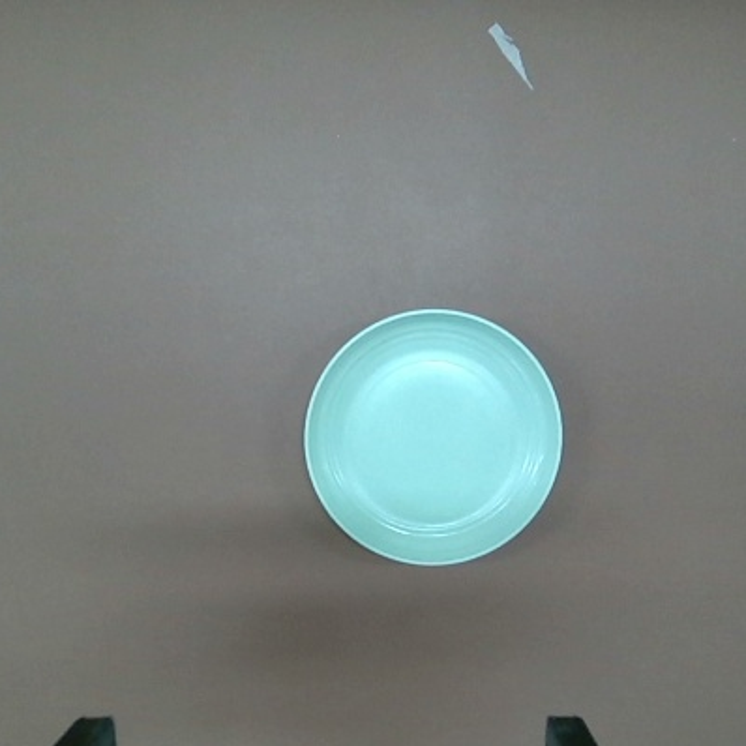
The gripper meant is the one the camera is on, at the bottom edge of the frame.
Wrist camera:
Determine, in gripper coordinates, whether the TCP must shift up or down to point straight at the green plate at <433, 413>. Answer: up
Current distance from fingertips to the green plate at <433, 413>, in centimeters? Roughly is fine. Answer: 42 centimetres
